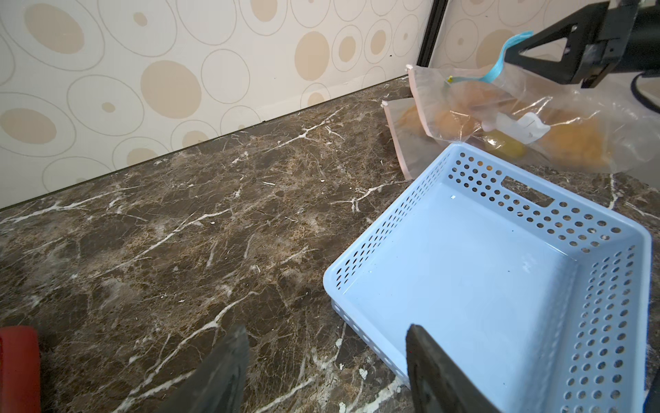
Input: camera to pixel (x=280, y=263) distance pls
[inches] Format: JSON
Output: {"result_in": 14}
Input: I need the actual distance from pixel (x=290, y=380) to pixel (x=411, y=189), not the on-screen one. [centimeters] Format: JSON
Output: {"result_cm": 27}
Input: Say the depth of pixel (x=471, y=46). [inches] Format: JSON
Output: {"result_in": 27}
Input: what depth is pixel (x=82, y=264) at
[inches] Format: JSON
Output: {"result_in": 13}
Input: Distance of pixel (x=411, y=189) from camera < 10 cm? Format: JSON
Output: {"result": false}
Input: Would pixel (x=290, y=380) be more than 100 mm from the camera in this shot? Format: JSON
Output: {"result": true}
